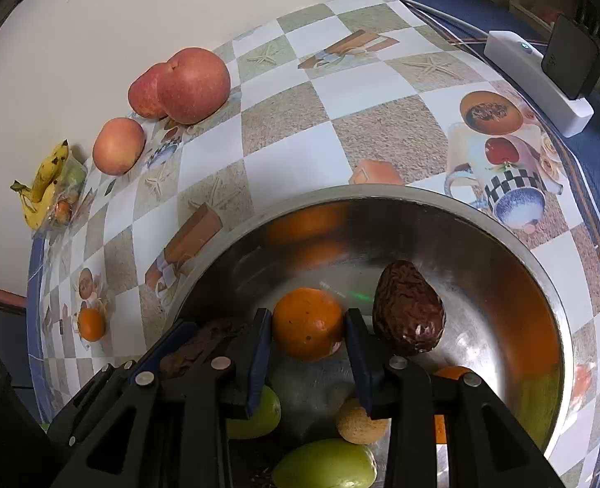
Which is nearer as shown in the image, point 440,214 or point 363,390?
point 363,390

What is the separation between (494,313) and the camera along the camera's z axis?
0.097m

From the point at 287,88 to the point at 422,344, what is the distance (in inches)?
8.22

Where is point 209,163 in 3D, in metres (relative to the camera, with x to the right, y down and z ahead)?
(-0.073, -0.065, 0.187)

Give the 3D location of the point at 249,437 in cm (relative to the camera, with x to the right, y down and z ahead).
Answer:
(-2.7, 10.2, 10.3)

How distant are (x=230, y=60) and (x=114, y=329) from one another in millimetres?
332

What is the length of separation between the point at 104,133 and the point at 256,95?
184mm

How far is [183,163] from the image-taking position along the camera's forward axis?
20.2 cm

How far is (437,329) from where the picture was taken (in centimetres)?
9.1

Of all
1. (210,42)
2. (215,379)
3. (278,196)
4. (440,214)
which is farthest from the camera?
(210,42)

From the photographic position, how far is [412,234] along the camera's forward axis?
0.375 feet

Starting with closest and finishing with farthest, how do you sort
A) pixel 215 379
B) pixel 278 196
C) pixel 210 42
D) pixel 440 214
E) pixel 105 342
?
pixel 215 379, pixel 440 214, pixel 278 196, pixel 105 342, pixel 210 42

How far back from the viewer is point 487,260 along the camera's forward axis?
0.308 ft

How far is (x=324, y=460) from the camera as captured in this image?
8.5 cm

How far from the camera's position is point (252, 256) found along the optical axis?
13.4 centimetres

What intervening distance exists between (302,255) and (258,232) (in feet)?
0.089

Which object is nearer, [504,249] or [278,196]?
[504,249]

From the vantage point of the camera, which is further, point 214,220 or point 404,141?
point 214,220

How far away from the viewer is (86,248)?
245 mm

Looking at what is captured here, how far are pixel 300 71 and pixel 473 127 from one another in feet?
0.513

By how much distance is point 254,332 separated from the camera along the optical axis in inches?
3.86

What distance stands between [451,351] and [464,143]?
12.2cm

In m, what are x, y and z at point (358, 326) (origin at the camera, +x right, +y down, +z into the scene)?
(0.025, 0.035, 0.101)
